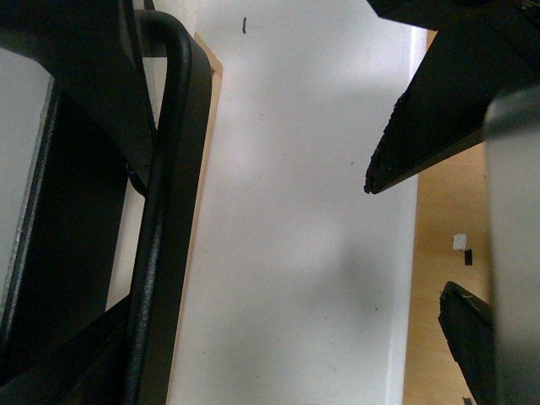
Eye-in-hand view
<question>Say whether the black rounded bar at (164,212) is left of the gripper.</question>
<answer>yep</answer>
